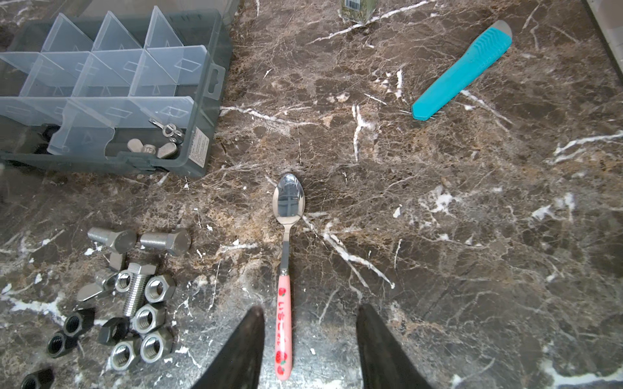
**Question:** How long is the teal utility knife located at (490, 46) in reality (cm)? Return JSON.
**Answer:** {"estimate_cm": 15.4}

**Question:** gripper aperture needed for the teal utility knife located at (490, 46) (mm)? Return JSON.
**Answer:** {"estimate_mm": 28}

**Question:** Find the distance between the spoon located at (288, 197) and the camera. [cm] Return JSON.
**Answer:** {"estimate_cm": 22.3}

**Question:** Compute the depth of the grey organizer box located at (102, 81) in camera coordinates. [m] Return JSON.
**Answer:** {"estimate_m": 0.276}

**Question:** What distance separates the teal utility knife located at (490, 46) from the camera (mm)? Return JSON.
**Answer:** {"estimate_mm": 253}

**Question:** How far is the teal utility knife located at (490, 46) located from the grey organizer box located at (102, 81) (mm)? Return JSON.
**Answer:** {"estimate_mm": 472}

